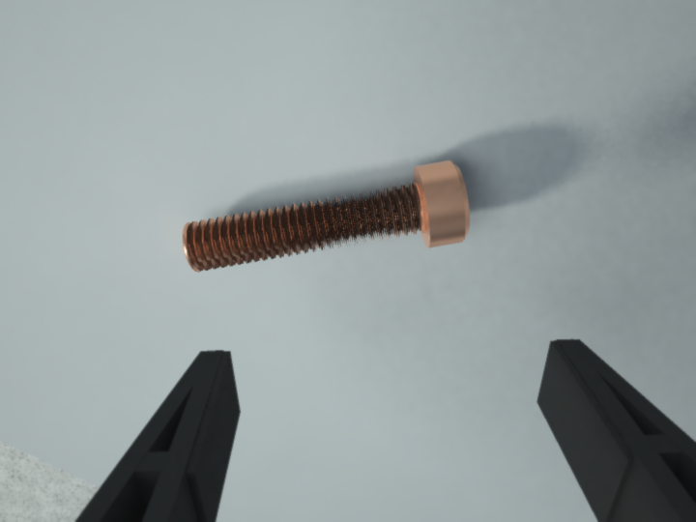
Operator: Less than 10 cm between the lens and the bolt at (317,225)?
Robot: No
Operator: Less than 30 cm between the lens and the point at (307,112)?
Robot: Yes
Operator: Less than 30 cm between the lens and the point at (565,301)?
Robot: Yes
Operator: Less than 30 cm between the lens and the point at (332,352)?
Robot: Yes
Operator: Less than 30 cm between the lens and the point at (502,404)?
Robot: Yes
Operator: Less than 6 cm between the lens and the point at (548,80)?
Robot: No
